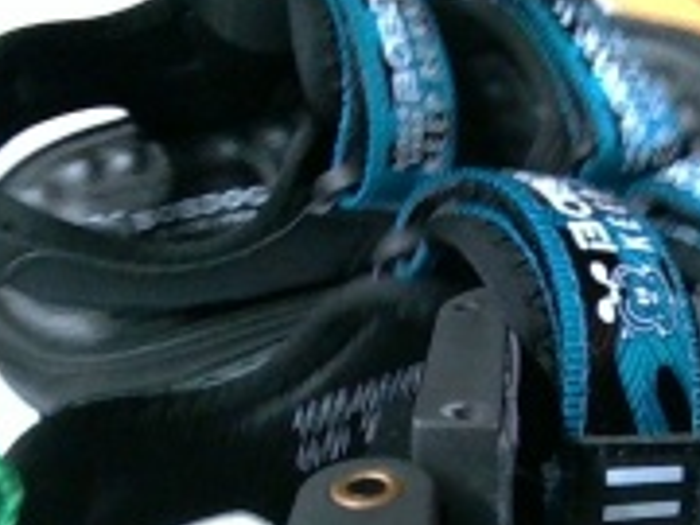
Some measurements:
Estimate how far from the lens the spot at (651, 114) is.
6.3 inches.
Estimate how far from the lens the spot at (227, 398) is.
4.3 inches.
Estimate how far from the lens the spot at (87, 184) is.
7.6 inches.
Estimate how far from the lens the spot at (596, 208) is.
4.0 inches.
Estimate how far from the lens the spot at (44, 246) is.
5.3 inches.
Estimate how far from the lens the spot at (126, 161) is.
7.7 inches.
